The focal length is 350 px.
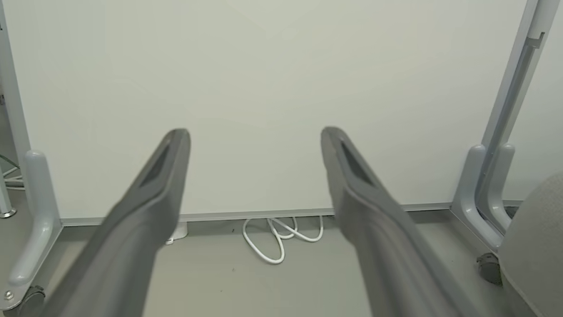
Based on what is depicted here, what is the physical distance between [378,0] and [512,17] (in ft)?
0.959

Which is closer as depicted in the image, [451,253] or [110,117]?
[110,117]

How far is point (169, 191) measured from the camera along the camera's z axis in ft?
0.281

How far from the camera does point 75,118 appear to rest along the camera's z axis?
637 millimetres

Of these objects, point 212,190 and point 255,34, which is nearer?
point 255,34

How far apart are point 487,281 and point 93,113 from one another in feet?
2.922

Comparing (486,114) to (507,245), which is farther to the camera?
(486,114)

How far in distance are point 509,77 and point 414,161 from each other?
0.884ft

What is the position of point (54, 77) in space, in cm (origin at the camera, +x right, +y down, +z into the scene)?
(-40.7, -14.4, 59.1)

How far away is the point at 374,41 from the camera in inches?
25.82

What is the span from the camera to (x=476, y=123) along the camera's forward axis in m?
0.794

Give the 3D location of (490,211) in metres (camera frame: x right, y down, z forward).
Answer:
(0.519, 0.130, 0.902)

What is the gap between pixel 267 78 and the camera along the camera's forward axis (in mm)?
658

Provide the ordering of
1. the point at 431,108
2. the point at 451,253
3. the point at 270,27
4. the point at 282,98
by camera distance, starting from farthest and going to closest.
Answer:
the point at 451,253 > the point at 431,108 > the point at 282,98 > the point at 270,27

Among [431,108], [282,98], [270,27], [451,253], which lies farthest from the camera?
[451,253]

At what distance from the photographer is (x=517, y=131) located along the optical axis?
829 millimetres

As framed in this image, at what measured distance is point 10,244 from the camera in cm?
77.9

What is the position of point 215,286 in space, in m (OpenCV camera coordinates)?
(-0.134, 0.256, 0.736)

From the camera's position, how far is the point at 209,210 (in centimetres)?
79.5

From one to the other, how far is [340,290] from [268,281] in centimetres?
14.6

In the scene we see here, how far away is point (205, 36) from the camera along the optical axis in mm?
598

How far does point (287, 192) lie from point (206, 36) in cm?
38.7

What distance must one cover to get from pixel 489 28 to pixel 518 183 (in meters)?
0.436
